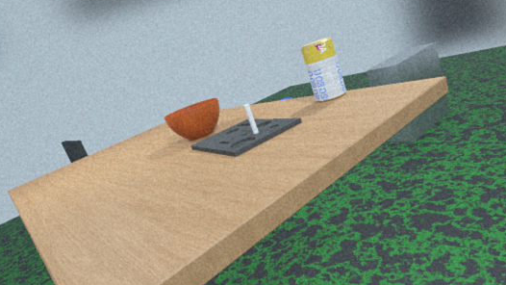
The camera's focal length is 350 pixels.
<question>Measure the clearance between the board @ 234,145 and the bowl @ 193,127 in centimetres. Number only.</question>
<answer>4.6</answer>
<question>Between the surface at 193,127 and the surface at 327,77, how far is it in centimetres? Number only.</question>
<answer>30.7</answer>
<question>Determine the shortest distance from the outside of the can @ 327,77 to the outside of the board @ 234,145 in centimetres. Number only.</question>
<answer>11.1</answer>
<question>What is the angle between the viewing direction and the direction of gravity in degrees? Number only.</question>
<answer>76</answer>
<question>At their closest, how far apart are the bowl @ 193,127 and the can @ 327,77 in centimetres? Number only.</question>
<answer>21.6</answer>
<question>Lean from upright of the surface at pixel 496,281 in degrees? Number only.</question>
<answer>90</answer>
